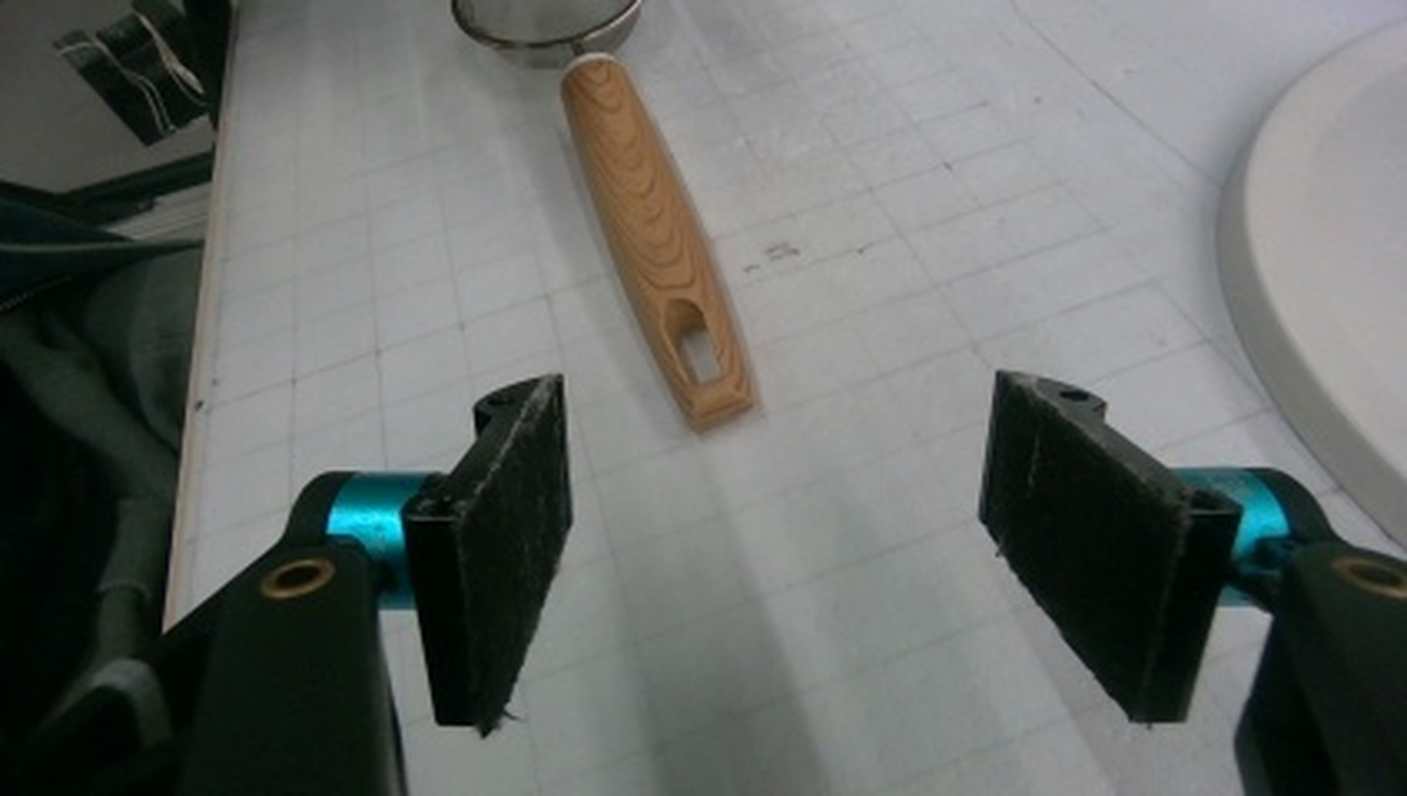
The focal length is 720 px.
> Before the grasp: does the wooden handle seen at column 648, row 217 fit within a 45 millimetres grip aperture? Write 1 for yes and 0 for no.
1
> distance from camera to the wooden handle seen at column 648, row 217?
~179 millimetres
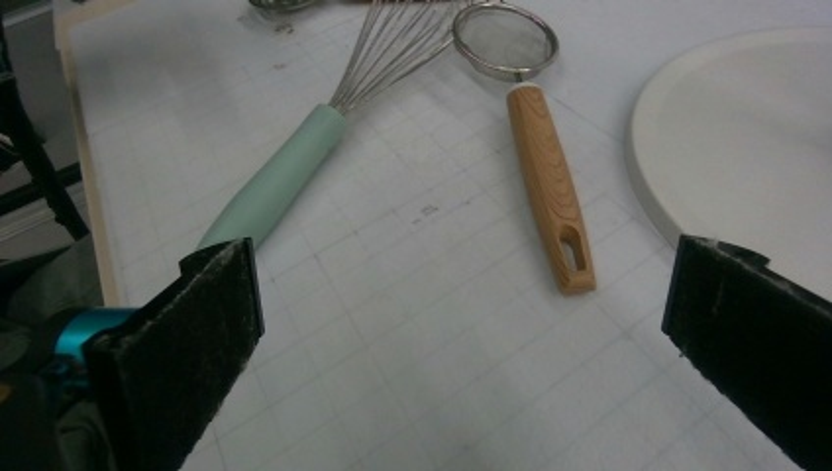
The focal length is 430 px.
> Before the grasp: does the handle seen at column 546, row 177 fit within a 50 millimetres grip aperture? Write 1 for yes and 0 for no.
1
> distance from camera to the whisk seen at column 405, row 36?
~329 millimetres
